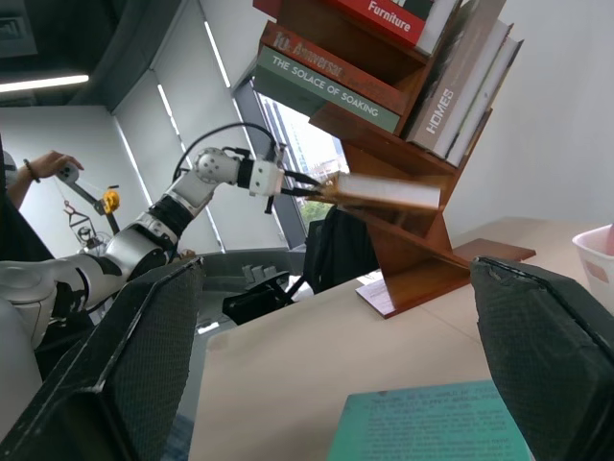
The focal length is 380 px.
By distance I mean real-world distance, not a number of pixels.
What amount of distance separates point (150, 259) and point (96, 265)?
0.076 meters

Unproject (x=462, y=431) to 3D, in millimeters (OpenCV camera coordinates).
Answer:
(133, 163, 304)

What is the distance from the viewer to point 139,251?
1.694 feet

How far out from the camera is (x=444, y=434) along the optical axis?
0.308 metres

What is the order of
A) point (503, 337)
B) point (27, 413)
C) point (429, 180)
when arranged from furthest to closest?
point (429, 180) → point (503, 337) → point (27, 413)

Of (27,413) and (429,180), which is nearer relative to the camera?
(27,413)

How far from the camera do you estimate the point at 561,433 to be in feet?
0.212

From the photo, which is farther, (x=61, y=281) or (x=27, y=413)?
(x=61, y=281)

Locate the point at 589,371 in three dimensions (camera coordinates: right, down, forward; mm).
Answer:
(45, 22, 58)

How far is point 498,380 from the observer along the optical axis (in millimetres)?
85

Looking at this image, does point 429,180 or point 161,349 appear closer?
point 161,349

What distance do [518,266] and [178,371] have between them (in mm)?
78

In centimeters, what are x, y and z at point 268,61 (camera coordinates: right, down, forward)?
(-4.3, -22.9, 50.7)

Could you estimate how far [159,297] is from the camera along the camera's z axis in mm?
74

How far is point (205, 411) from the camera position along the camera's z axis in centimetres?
52.6

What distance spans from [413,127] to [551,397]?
1.833ft

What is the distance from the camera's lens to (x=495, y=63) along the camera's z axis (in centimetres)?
56.6

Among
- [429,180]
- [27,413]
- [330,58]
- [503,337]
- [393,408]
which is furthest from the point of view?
[429,180]

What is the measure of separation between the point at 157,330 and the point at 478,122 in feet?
2.076

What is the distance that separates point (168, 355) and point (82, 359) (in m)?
0.018

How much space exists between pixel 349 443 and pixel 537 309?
0.324 metres

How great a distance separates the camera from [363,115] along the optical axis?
0.552m

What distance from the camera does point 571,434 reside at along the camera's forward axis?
0.062m
